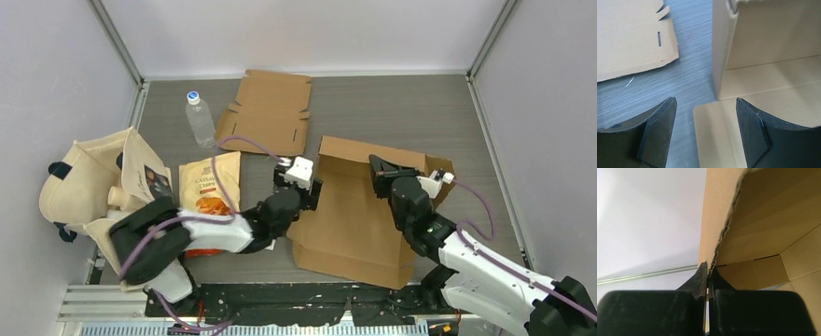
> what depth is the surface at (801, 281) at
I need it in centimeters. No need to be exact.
Approx. 25 cm.
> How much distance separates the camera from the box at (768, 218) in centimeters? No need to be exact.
Approx. 16 cm.
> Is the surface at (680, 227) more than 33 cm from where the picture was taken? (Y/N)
Y.
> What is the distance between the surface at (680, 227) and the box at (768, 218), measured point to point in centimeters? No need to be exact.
Approx. 61 cm.
